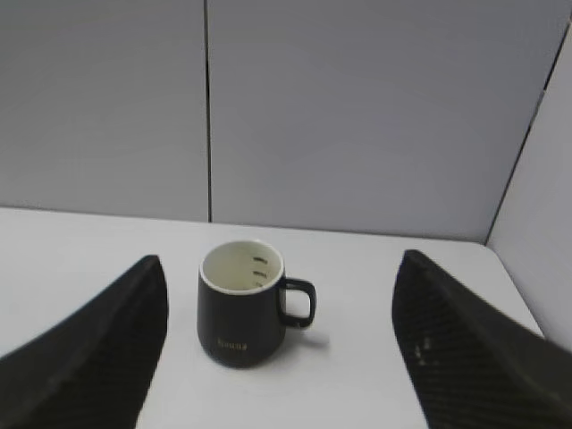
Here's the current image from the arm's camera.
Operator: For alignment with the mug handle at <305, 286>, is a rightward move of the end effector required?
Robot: Yep.
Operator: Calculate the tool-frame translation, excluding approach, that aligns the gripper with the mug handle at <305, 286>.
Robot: 0.024 m to the right / 0.170 m down.
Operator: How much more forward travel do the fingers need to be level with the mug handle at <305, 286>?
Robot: Roughly 0.237 m.
